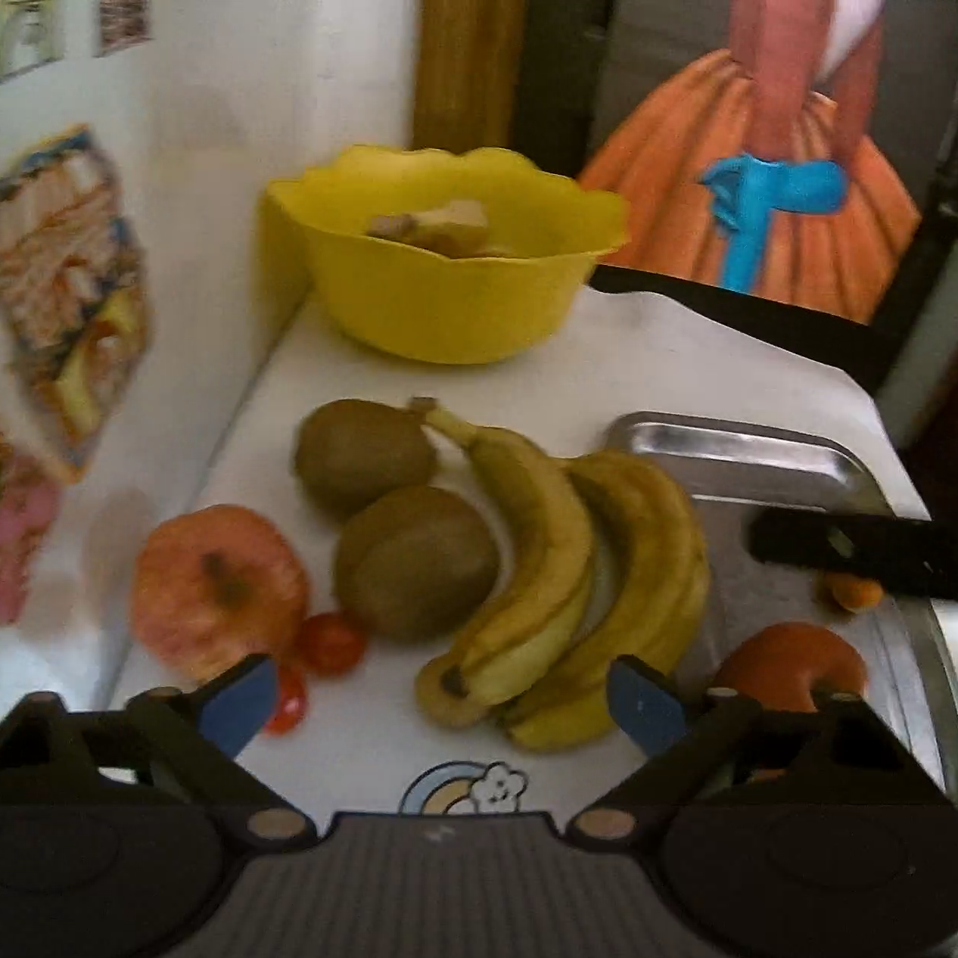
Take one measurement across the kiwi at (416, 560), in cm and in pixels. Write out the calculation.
Real size: about 6.1 cm
Edges: (358, 620), (471, 506)
Apparent size = sqrt((471 - 358)^2 + (620 - 506)^2) = 161 px
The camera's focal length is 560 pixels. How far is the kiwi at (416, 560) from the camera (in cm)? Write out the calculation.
Distance = focal length * real size / apparent size = 560 * 6.1 / 161 = 21.2 cm
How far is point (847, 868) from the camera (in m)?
0.042
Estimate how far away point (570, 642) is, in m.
0.204
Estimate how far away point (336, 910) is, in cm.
4.5
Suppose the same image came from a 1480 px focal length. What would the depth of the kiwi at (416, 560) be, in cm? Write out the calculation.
Distance = focal length * real size / apparent size = 1480 * 6.1 / 161 = 56.1 cm
